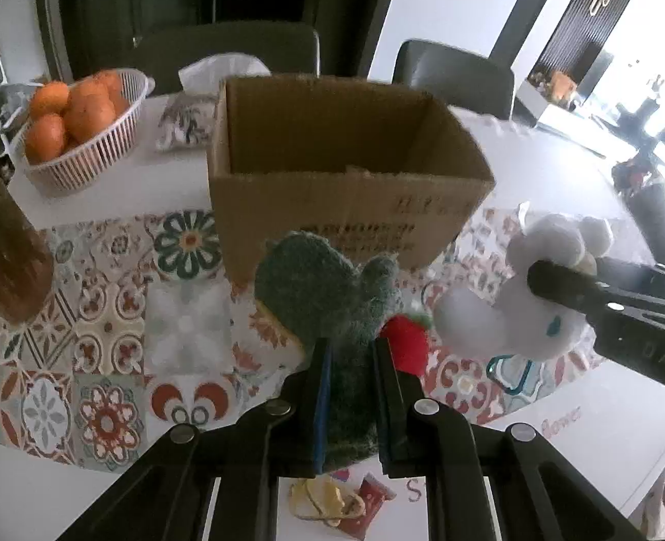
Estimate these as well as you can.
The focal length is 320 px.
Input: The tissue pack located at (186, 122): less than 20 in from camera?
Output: Yes
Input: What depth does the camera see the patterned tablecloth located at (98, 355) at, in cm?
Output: 25.0 cm
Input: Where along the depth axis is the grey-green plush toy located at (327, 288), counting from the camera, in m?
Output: 0.130 m
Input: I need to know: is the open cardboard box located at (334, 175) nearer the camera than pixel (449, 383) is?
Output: Yes
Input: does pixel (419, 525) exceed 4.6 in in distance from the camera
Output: Yes
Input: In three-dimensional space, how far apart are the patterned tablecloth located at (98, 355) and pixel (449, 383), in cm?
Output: 36.8 cm
